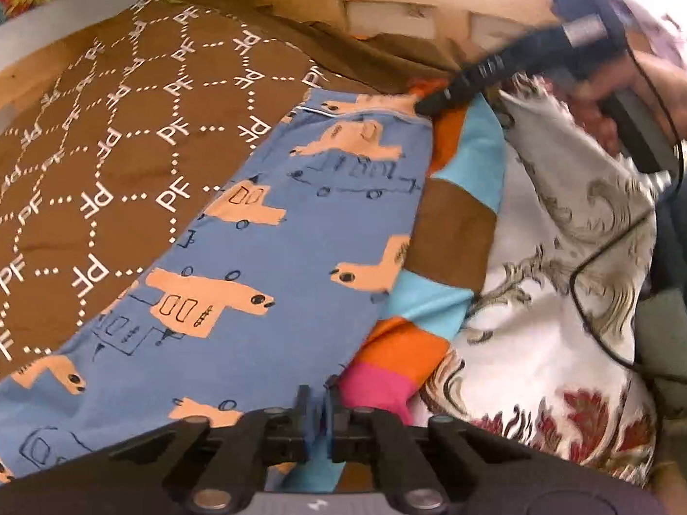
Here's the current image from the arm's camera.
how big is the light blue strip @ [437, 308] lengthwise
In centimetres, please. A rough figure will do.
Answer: About 4 centimetres.
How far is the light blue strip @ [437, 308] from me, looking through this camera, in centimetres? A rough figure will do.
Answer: Close to 19 centimetres.
